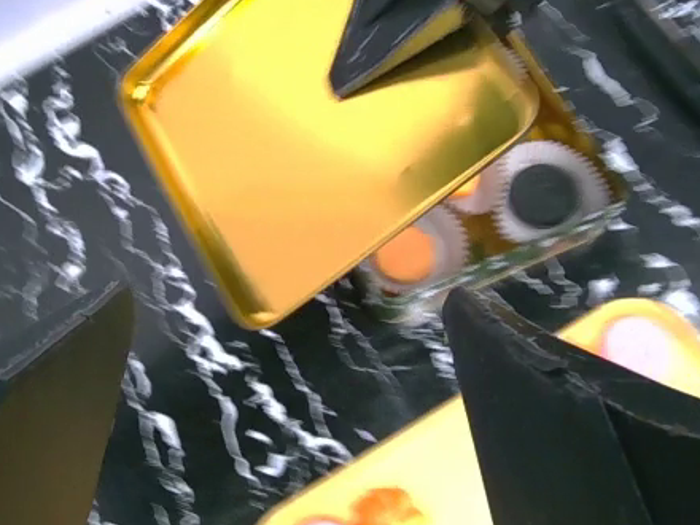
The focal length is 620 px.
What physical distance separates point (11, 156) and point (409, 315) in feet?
1.15

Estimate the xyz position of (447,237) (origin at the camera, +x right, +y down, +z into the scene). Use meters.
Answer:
(0.064, -0.017, 0.419)

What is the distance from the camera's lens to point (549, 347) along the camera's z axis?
0.11m

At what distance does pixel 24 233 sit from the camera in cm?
46.5

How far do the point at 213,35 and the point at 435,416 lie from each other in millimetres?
266

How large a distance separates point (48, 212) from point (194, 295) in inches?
5.66

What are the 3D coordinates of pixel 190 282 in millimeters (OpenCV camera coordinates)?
(-117, 14, 445)

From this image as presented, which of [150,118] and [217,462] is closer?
[150,118]

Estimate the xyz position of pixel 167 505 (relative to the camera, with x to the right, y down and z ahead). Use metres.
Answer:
(-0.117, 0.156, 0.397)

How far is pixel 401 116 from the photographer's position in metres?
0.29

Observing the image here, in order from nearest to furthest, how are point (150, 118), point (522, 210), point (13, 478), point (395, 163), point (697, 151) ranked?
point (13, 478) → point (395, 163) → point (150, 118) → point (522, 210) → point (697, 151)

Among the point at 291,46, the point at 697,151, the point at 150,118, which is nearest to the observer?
the point at 291,46

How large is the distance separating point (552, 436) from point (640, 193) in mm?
400

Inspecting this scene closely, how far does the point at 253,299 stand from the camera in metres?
0.31

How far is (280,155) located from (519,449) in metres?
0.24

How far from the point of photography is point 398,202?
11.39 inches

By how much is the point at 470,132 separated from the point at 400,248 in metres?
0.15

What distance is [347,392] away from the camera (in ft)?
1.36

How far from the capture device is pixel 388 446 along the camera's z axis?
39.6 cm

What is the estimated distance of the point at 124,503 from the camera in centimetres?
39.8

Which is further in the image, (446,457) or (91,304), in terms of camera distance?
(446,457)

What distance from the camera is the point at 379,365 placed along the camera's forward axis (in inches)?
16.51

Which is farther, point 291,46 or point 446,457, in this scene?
point 446,457
